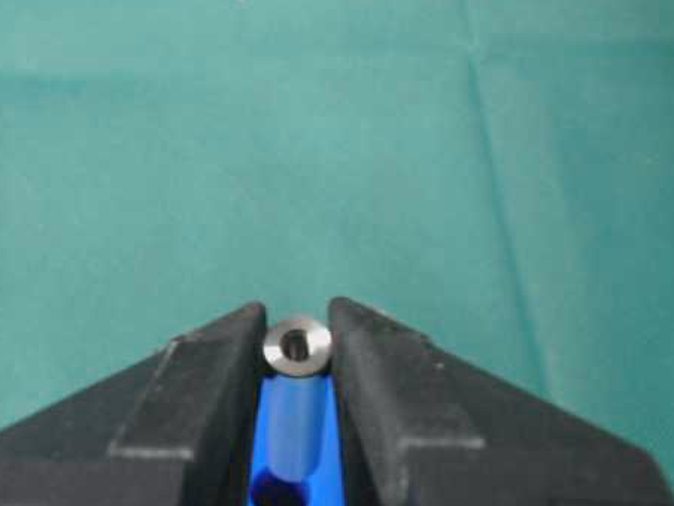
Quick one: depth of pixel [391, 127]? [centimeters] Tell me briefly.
Along the camera's viewing axis, pixel [391, 127] is 28.3 cm out.
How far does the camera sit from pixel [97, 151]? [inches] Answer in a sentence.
Seen from the camera, pixel [97, 151] lies at a depth of 10.6 in.
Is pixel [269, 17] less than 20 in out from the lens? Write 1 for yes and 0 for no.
1
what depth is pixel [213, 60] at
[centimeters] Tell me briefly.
Measured from the camera, pixel [213, 60] is 28.7 cm away.
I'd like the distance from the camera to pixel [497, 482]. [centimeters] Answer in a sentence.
In this image, the depth of pixel [497, 482] is roughly 8.3 cm.
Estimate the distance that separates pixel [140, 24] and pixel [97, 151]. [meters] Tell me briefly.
As the crow flies, pixel [140, 24] to pixel [97, 151] is 0.045 m.
